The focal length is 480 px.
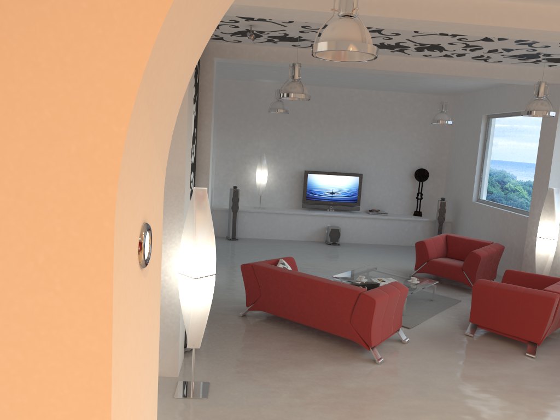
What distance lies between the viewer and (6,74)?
792 mm

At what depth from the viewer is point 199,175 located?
6986mm

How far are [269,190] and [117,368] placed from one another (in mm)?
10510

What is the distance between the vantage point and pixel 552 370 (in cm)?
510

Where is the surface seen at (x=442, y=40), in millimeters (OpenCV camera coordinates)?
(1925, -2009, 5758)

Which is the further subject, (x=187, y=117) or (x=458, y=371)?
(x=458, y=371)

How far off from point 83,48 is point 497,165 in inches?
388

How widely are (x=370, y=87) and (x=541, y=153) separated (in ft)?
13.9

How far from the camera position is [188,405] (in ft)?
13.1

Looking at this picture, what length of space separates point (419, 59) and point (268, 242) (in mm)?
5146

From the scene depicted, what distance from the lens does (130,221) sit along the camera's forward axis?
96cm

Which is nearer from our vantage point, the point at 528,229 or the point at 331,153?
the point at 528,229

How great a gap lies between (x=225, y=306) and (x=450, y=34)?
4.28 m

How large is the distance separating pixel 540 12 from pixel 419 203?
7.49m

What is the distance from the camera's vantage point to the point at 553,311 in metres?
5.36

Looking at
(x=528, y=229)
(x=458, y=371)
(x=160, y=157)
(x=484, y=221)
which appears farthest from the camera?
(x=484, y=221)

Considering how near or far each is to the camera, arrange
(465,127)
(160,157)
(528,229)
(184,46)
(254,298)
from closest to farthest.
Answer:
(184,46)
(160,157)
(254,298)
(528,229)
(465,127)

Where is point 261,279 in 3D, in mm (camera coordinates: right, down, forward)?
(-216, 822, 5718)

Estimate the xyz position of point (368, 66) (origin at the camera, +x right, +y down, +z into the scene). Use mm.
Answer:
(1260, -2048, 6918)

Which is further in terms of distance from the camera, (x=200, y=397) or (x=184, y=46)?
(x=200, y=397)

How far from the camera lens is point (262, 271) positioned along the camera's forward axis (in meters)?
5.68

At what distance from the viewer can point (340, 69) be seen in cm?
711

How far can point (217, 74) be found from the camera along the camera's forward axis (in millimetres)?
10100
